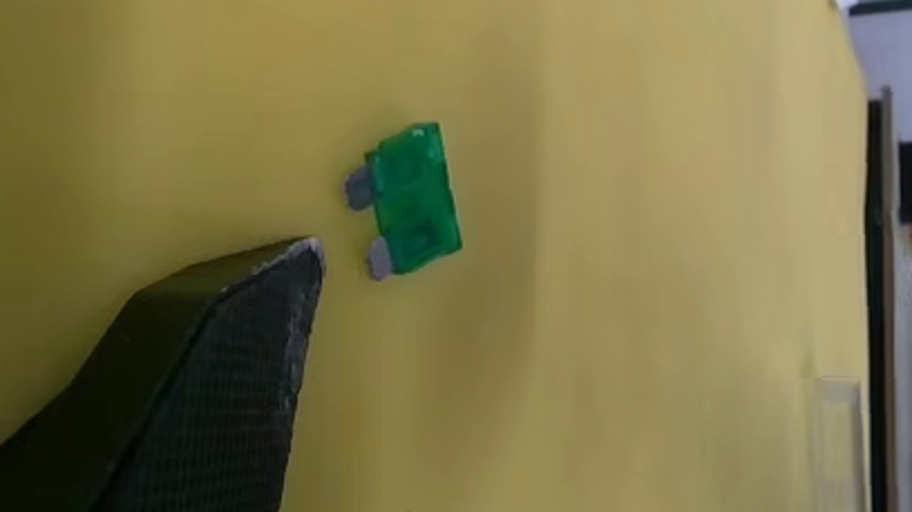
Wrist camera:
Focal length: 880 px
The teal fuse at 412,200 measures 14 mm across.
